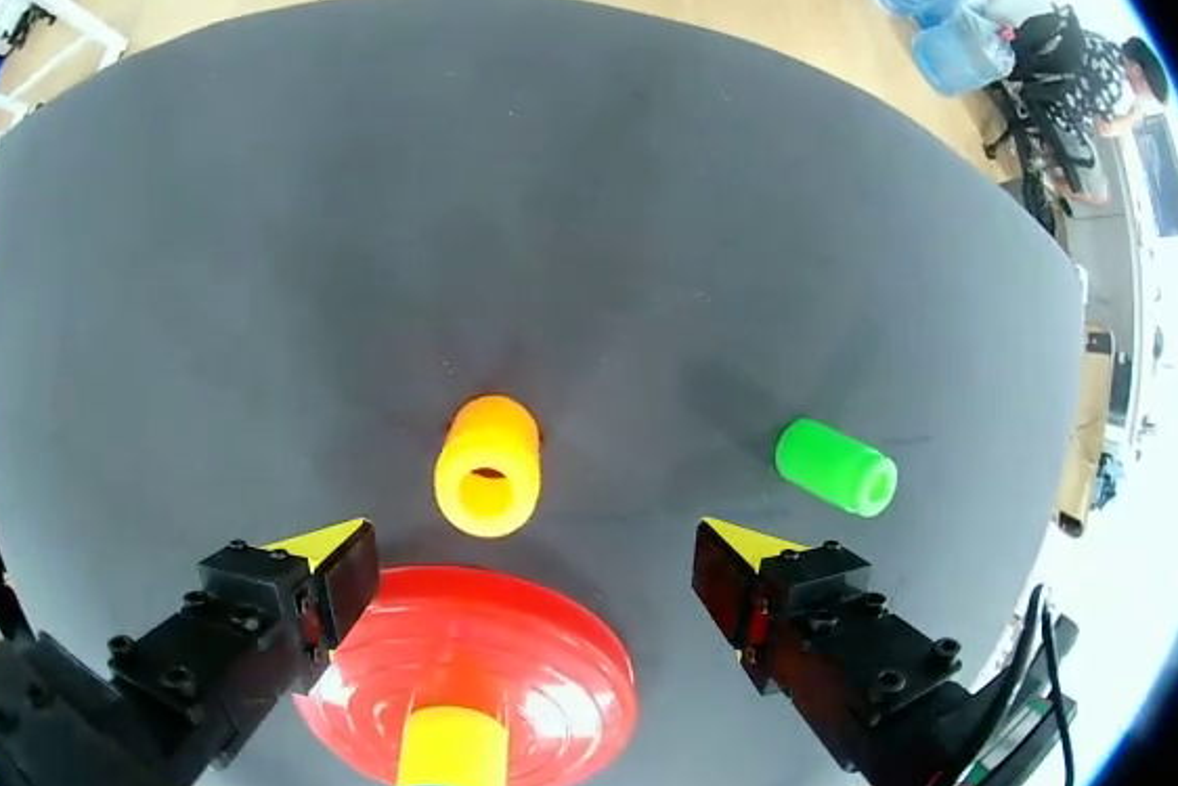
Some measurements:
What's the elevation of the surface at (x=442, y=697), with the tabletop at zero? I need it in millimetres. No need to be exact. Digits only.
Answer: 25
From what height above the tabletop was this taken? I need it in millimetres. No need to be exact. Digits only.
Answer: 157
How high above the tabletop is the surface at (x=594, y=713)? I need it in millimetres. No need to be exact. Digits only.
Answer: 23
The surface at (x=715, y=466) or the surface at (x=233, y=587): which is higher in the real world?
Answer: surface at (x=233, y=587)
